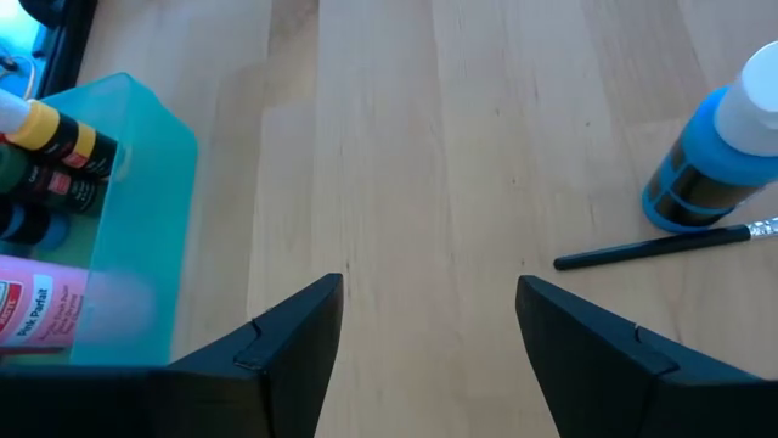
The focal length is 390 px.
The gripper backs away from the blue bottle at [720, 163] by moving to the left.
Looking at the white cap at [747, 113], you'd find the gripper off to the left in this shot.
